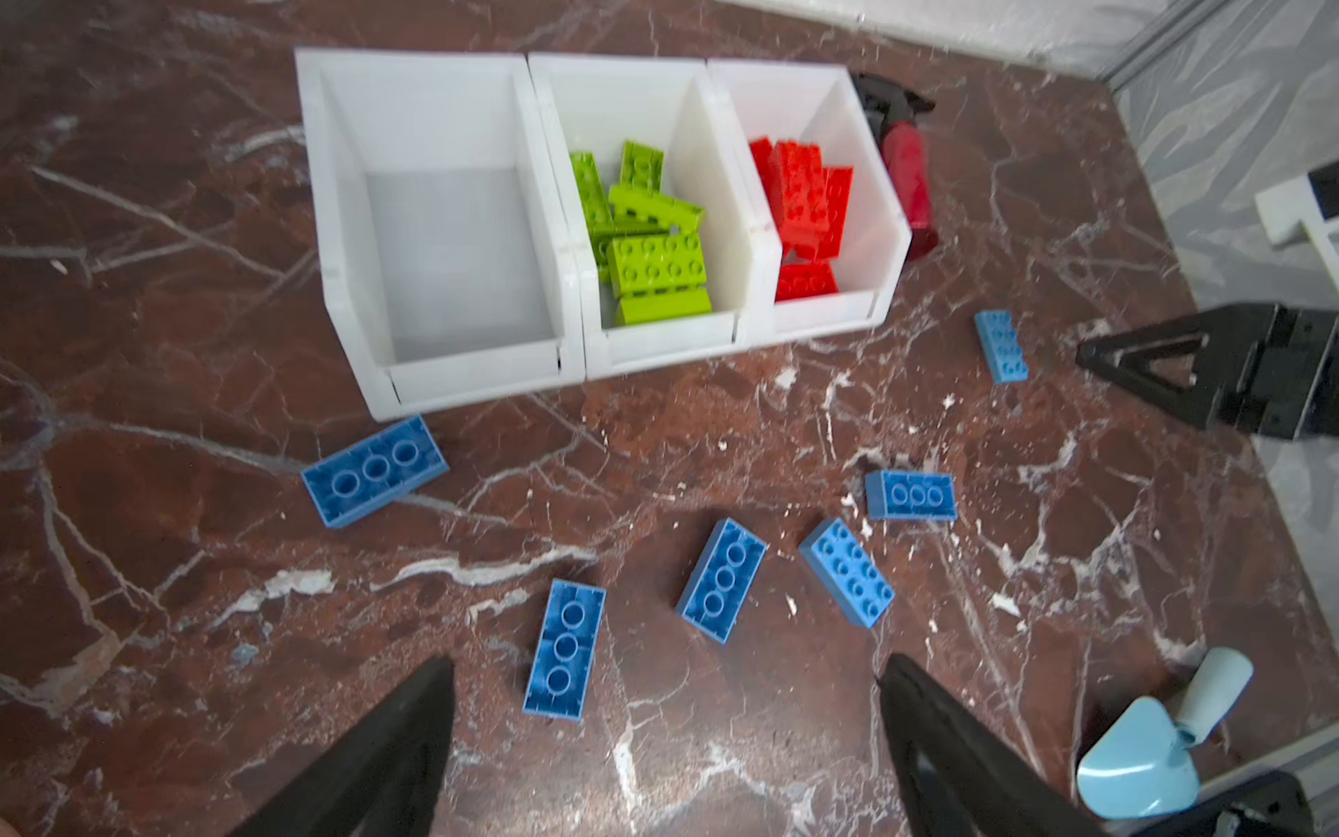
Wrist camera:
<question>Nearer to camera: the containers, or the red legos located at (804, 196)? Tell me briefly.</question>
<answer>The containers, it seems.</answer>
<question>What's the camera depth reading for the marble-patterned table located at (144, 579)? Answer in mm. Tell me briefly.</question>
<answer>239 mm from the camera.</answer>
<question>What's the 3D distance the studs-up brick located at (847, 573) to the containers located at (335, 217)? Answer in mm. Tell me briefly.</question>
<answer>Roughly 356 mm in a straight line.</answer>
<question>Measured side to side, is the studs-up brick larger than 60 mm? (yes/no)</question>
<answer>no</answer>
<question>Estimate the camera's range to the lime green legos located at (655, 247). Answer in mm. Tell me briefly.</question>
<answer>311 mm, roughly.</answer>
